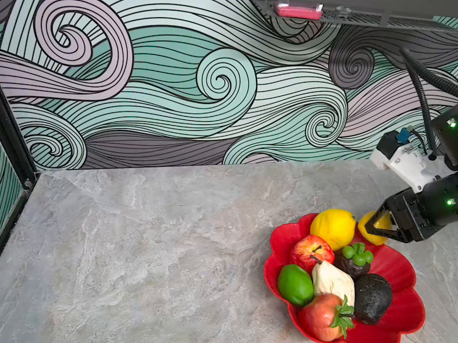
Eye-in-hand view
Is the width of the avocado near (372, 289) smaller than 7.6 cm?
A: No B: Yes
Answer:
B
What should the robot do to move the fruit bowl near (370, 340) to where the avocado near (372, 289) is? Give the distances along the camera's left/right, up/down and forward/back.
A: right 1.7 cm, down 5.9 cm, forward 3.1 cm B: right 1.7 cm, up 5.9 cm, forward 3.1 cm
Answer:
B
